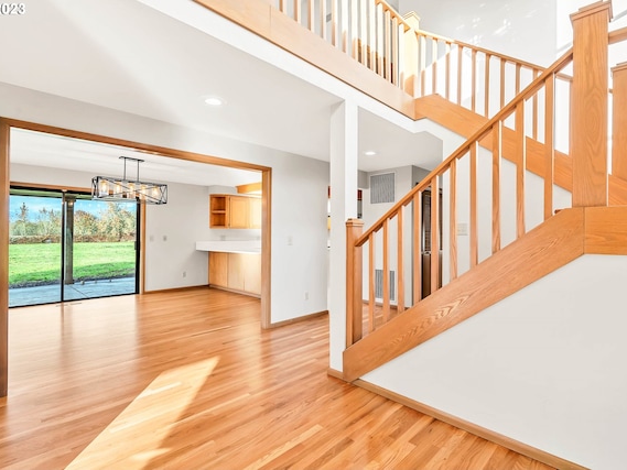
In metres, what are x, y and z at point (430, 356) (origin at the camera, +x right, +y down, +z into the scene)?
(0.76, 0.79, 2.13)

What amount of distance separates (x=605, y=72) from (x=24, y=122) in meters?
3.64

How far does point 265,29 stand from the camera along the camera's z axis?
2.01 m

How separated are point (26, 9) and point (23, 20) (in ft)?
0.42

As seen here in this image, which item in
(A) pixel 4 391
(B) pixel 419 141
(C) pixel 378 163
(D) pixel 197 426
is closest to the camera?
(D) pixel 197 426

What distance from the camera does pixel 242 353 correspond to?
130 inches

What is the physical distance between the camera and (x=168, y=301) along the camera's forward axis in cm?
590

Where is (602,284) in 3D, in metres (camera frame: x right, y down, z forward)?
(1.34, 0.23, 1.48)

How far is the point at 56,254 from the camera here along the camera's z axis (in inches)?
232

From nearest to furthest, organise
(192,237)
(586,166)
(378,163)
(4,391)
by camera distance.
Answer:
(586,166) → (4,391) → (378,163) → (192,237)

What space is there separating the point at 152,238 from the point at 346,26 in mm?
5440

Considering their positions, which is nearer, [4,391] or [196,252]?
[4,391]

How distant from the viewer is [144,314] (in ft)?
16.3

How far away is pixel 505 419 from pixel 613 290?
92 centimetres

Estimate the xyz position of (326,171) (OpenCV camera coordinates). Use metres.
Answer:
(0.20, -0.93, 4.86)

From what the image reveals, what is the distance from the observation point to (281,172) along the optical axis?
169 inches

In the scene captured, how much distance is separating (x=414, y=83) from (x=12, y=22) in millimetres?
3038

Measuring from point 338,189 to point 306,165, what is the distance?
2.00m

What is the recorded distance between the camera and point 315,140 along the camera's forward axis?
12.2 ft

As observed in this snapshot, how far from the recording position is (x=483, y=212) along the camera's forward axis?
291cm

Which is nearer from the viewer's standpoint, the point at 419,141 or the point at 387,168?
the point at 419,141

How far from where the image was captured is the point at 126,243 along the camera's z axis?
21.9ft
